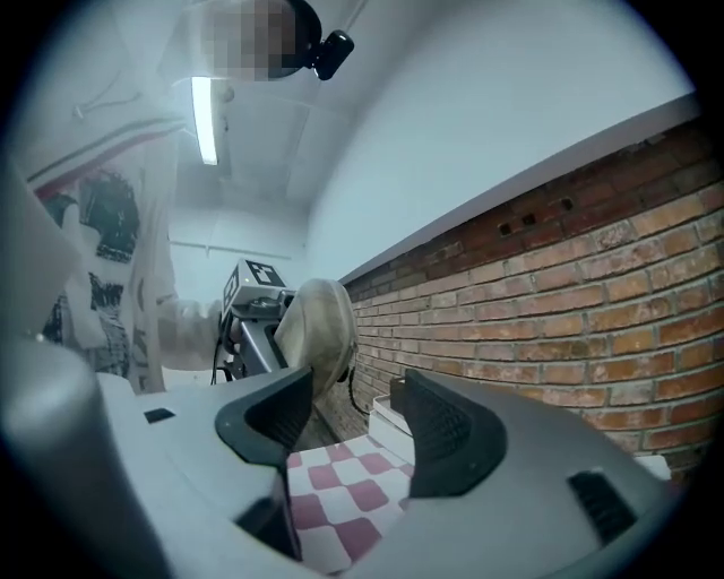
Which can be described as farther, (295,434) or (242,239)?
(242,239)

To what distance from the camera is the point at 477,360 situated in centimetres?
44.0

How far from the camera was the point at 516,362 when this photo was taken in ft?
1.123

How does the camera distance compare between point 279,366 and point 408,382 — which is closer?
point 408,382

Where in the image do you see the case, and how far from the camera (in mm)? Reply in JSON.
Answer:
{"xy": [315, 329], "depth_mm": 112}

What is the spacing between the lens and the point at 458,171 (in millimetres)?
417

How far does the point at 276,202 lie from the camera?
2.194 metres

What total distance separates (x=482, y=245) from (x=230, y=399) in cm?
64.1

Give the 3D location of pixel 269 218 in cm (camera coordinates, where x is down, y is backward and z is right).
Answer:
(-94.7, -210.0, -130.9)

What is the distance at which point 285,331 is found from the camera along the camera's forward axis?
0.137 metres

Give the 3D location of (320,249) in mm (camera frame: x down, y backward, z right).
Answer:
(-339, -1484, -391)

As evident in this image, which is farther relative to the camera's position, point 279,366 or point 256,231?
point 256,231

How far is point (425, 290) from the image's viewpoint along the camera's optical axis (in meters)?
0.672

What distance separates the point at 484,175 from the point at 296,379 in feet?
1.844

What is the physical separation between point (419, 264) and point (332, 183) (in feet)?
4.337

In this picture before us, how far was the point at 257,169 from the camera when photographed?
169.8 cm

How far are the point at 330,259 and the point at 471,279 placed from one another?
964mm

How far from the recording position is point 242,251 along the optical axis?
1.851 metres
